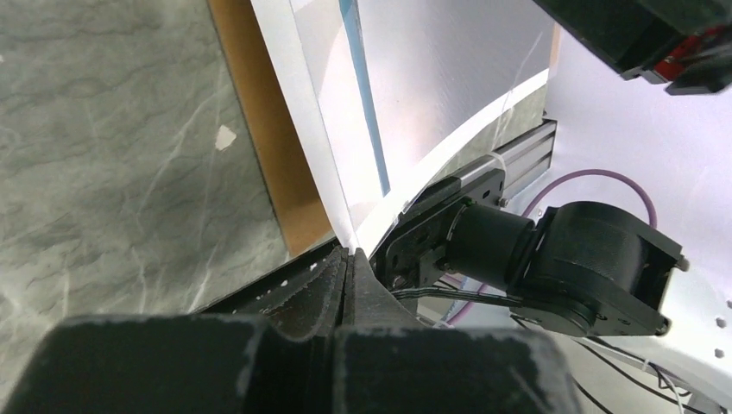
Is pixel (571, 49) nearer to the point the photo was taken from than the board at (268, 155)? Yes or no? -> No
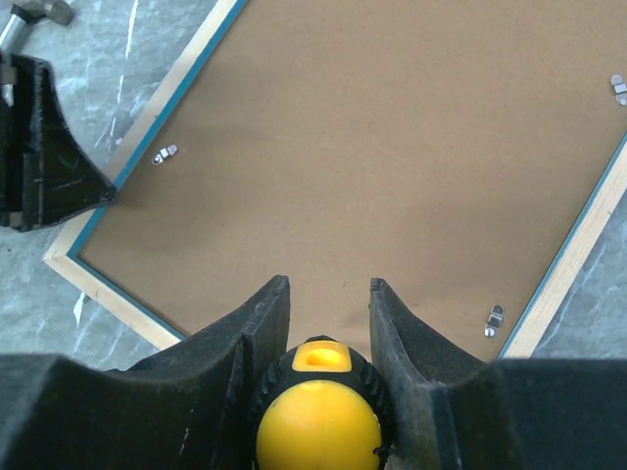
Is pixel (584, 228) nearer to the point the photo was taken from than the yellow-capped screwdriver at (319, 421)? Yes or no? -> No
